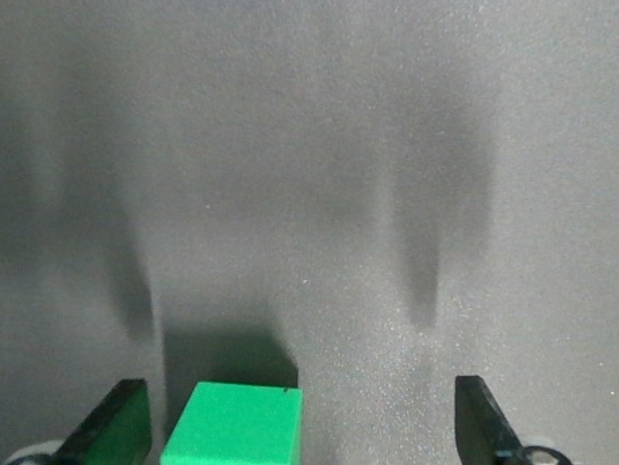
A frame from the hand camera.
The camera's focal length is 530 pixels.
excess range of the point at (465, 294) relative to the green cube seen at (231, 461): 26 mm.
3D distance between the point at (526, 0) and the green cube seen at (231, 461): 153 mm.
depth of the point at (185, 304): 173 mm.
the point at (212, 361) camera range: 179 mm.
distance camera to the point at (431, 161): 159 mm.
